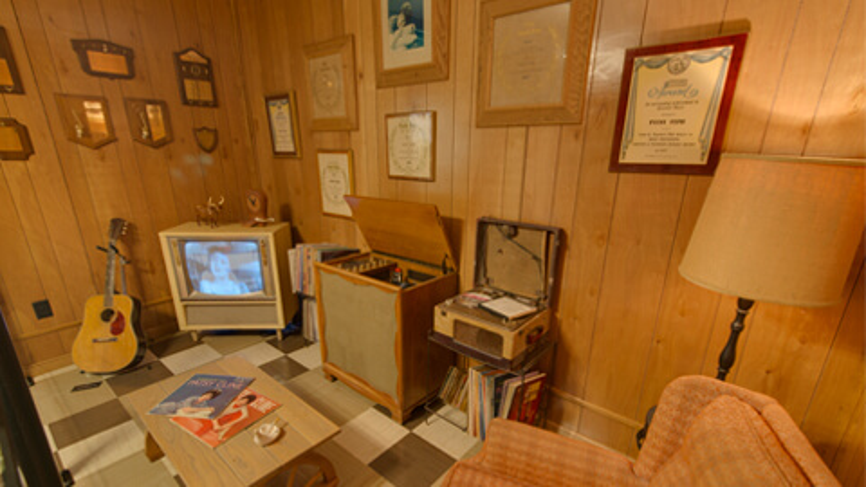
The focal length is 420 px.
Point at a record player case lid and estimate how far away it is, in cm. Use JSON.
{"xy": [403, 229], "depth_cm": 205.1}
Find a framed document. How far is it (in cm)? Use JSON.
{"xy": [675, 105], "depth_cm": 141.7}
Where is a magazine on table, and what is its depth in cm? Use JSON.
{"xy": [230, 419], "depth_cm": 152.9}
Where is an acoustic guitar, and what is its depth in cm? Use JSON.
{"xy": [109, 321], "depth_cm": 227.3}
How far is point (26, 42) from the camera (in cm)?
206.2
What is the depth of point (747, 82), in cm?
131.0
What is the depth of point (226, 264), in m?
2.516
